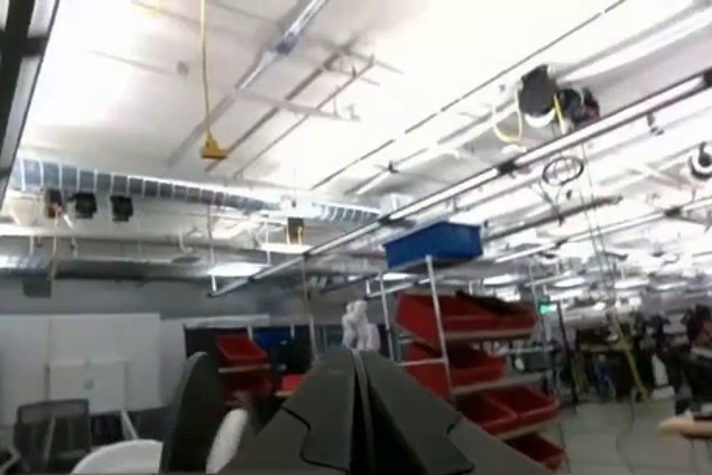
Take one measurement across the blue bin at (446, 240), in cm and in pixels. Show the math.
True size ≈ 60.8 cm
Opposite edges: (386, 252), (480, 237)
Apparent size = √((480 - 386)² + (252 - 237)²) = 95 px
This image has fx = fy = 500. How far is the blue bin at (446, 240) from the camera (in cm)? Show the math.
Depth = focal length · true size / apparent size = 500 · 60.8 / 95 = 320.0 cm
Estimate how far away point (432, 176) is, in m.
4.976
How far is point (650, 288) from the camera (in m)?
5.068
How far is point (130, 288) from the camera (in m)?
5.434
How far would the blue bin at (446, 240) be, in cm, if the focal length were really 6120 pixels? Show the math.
Depth = focal length · true size / apparent size = 6120 · 60.8 / 95 = 3916.8 cm
